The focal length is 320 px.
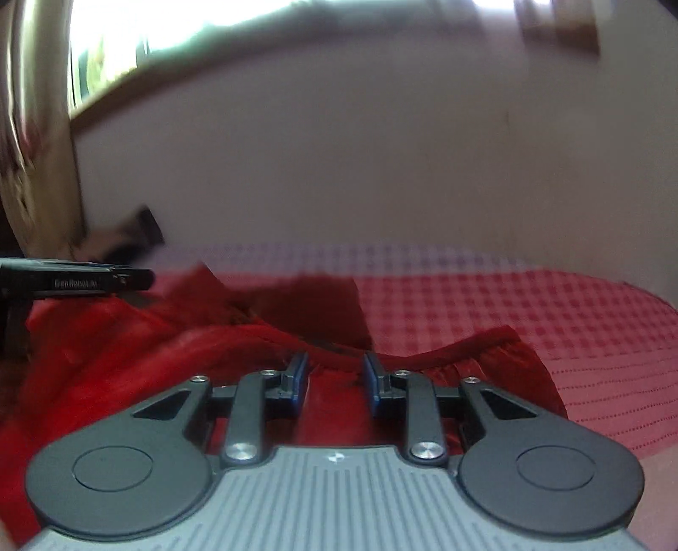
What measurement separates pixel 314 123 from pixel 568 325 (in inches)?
15.09

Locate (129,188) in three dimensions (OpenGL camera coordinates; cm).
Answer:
(-41.8, 20.2, -50.1)

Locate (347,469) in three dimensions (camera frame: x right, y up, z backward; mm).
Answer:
(1, -34, -54)

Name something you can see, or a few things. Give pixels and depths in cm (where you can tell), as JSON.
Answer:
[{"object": "red checked bedspread", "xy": [529, 305], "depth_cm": 31.9}, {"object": "red garment", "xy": [127, 360]}, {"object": "pale wall", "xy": [381, 148], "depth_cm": 34.8}, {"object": "thicker hem", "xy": [461, 343]}]

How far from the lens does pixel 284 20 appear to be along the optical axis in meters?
0.293

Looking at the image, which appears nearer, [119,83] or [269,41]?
[269,41]

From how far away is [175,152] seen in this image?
1.421ft

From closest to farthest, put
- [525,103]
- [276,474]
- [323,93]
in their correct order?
[276,474] < [525,103] < [323,93]

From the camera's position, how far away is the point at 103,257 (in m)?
0.477

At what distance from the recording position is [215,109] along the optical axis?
37.9cm

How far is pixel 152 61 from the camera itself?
361mm

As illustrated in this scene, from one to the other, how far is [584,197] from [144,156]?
0.683m

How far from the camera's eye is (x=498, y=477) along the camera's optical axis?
0.153 ft

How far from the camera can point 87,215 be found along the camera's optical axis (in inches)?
23.38

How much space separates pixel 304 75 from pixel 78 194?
2.215ft

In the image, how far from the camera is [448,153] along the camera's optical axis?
326 mm

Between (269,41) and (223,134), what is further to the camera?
(223,134)

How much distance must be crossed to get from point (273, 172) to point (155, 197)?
0.859 feet
